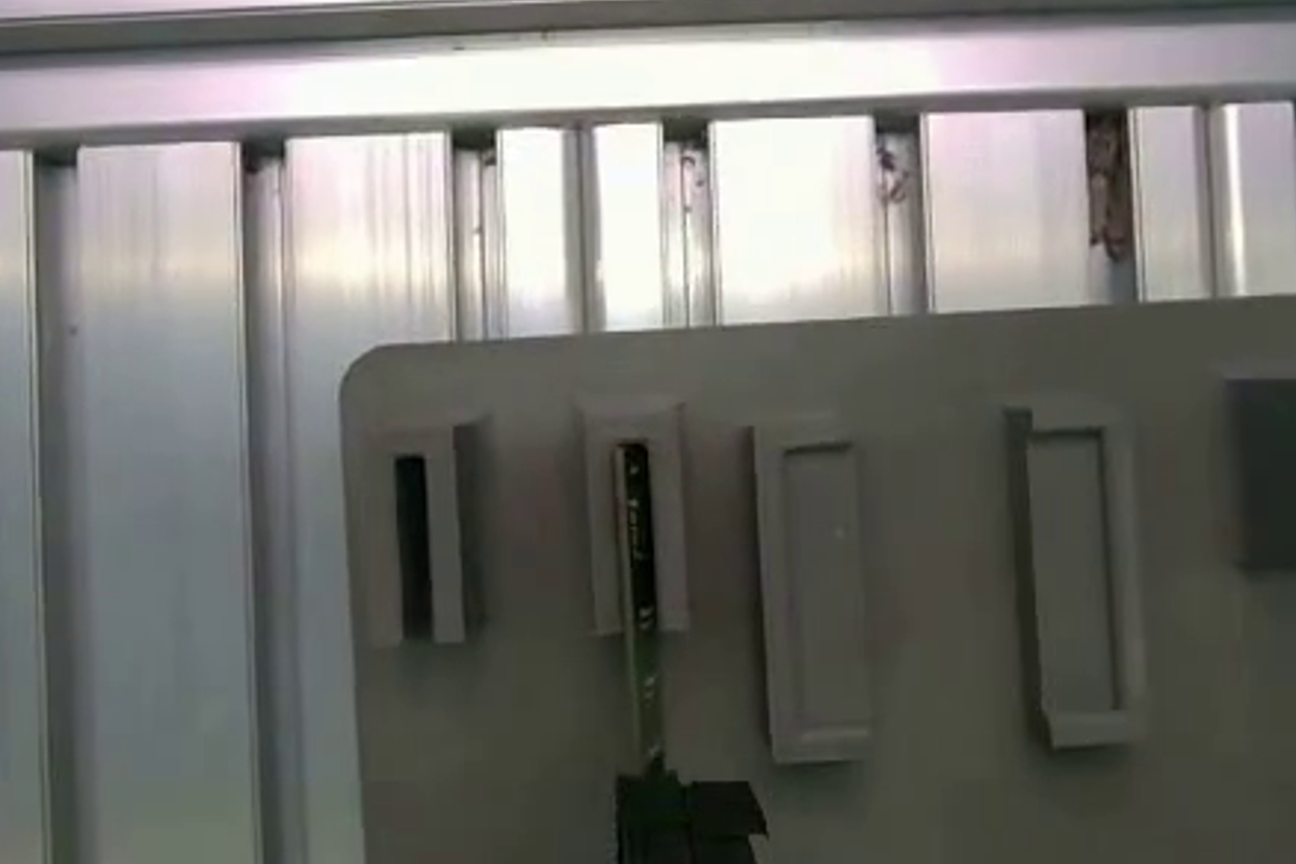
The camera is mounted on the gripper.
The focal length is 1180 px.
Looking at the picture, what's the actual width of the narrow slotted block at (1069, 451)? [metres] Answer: 0.020 meters
